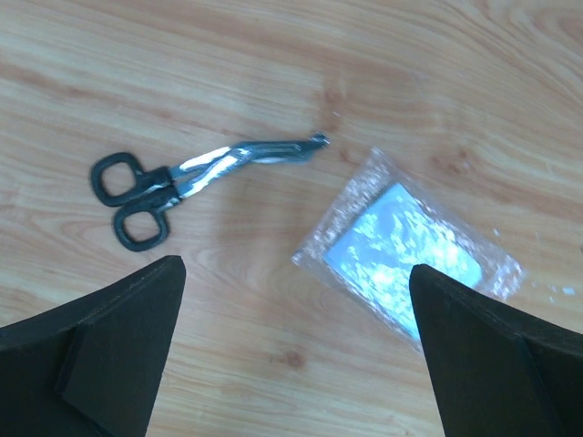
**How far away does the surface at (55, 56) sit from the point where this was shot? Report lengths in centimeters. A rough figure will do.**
24 cm

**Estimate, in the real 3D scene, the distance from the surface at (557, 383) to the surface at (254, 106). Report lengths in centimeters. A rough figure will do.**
22 cm

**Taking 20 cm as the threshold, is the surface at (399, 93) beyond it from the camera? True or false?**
True

